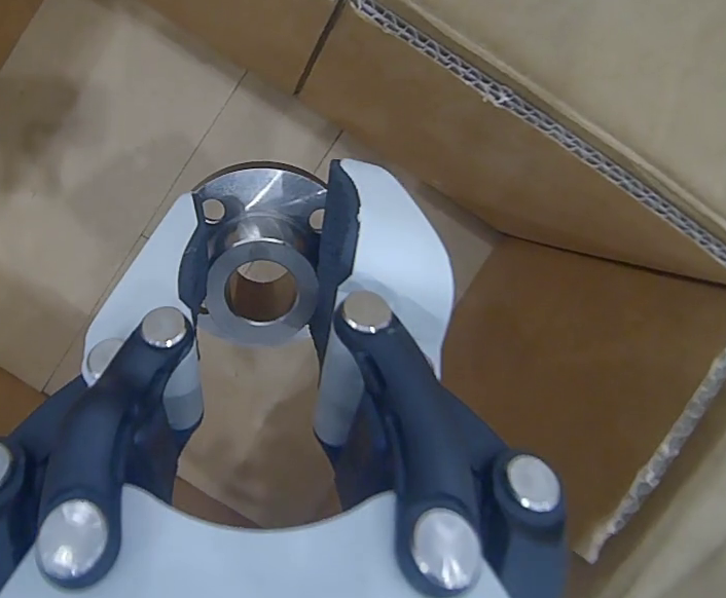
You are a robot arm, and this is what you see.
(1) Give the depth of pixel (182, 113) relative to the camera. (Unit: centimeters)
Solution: I'd say 24.9 cm.
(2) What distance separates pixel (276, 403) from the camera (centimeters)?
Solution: It's 30.5 cm away.
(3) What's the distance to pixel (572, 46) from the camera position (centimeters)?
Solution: 10.8 cm from the camera.
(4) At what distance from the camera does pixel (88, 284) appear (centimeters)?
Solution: I'd estimate 26.0 cm.
